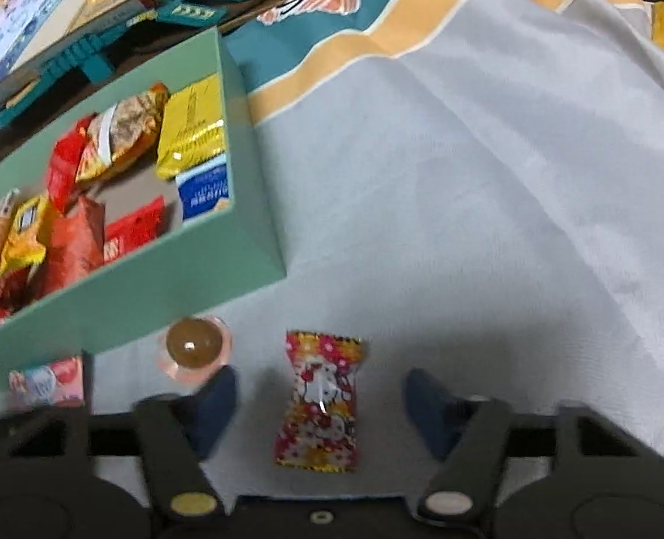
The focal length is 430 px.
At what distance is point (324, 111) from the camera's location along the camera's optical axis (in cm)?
29.2

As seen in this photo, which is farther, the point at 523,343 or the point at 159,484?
the point at 523,343

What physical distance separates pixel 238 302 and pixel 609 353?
183 millimetres

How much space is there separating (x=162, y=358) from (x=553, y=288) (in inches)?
7.88

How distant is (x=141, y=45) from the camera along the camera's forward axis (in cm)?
50.1

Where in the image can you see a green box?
(163, 289)

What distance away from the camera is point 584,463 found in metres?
0.060

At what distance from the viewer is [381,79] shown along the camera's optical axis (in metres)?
0.287

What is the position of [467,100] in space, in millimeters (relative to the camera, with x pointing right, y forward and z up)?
(88, 258, 110)

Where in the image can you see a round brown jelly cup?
(192, 347)

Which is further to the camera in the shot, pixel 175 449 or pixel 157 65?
pixel 157 65

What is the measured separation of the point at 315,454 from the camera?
0.168 metres

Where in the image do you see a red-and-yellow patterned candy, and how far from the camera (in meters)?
(320,403), 0.172 meters

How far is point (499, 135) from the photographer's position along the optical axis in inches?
9.25

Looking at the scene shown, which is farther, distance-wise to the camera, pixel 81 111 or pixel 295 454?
pixel 81 111

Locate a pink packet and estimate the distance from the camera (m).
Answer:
(49,383), 0.222 m

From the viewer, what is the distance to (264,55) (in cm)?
38.2

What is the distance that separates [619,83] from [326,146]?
203 mm

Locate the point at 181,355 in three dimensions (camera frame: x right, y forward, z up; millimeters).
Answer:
(-77, 211, -44)

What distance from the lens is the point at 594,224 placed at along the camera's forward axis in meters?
0.187

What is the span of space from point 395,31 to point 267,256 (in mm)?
236
